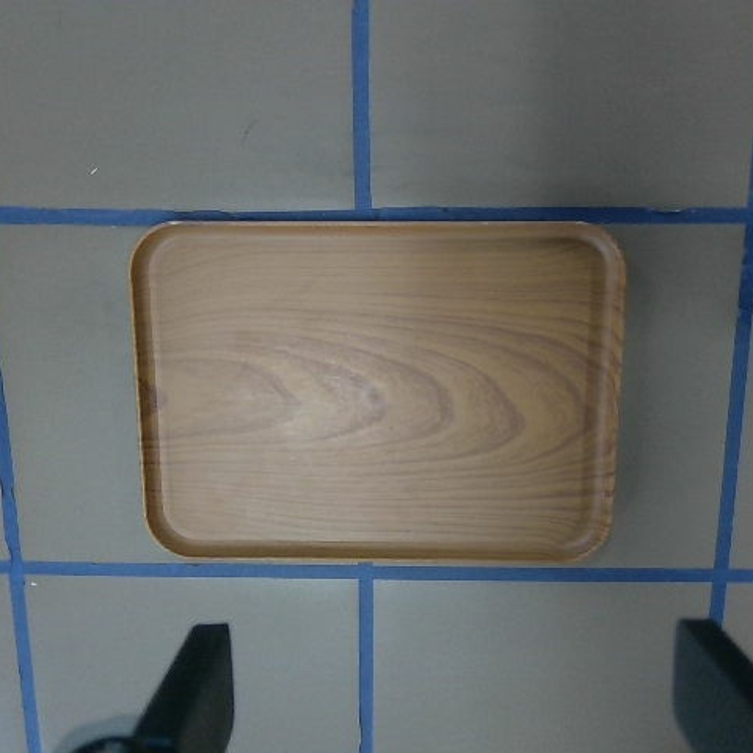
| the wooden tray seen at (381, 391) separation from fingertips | 31.8 cm |
